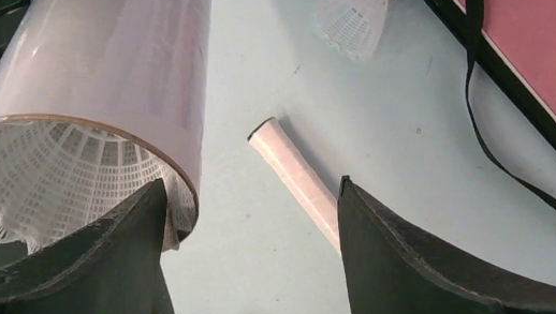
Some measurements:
the surface at (192,302) depth estimate = 0.40 metres
viewer distance to the surface at (108,220) = 0.11 metres
Euclidean distance the surface at (108,220) to the surface at (555,275) = 0.38 metres
distance between the surface at (326,102) and the surface at (11,103) = 0.32 metres
